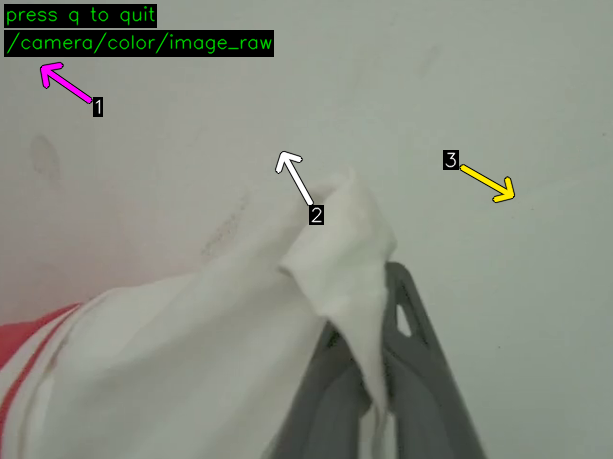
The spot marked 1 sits 0.155m from the camera.
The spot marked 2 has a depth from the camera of 0.153m.
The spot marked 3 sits 0.147m from the camera.
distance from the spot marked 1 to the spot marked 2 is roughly 0.078m
